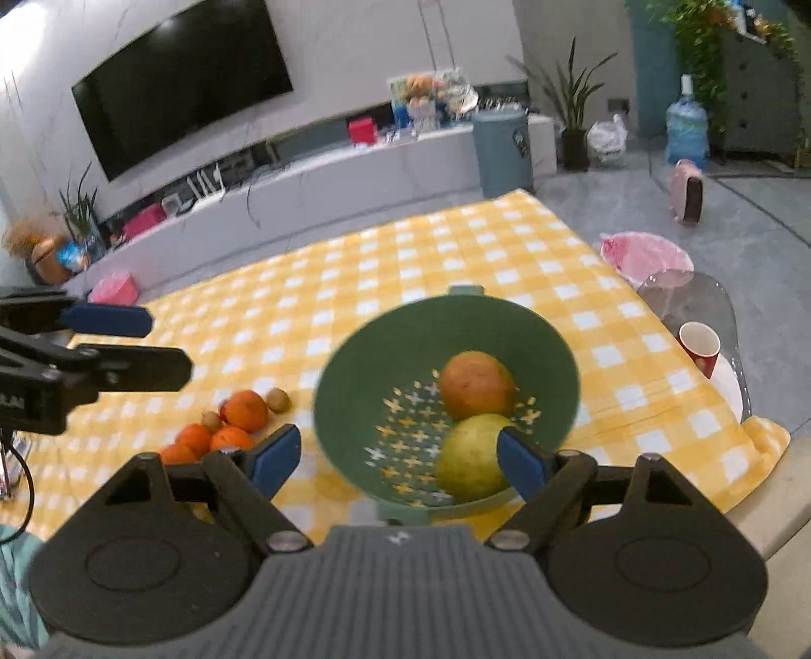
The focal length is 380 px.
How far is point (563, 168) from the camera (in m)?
1.796
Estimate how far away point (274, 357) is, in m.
0.467
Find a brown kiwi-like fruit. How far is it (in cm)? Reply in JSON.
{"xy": [278, 399], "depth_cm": 38.2}
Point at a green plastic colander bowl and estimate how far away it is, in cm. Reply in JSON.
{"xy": [406, 330], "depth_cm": 35.0}
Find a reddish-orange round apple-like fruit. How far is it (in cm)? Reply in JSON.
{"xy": [477, 384], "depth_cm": 30.2}
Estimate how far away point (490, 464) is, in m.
0.240
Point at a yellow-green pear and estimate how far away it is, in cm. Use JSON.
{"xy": [469, 456], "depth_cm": 24.7}
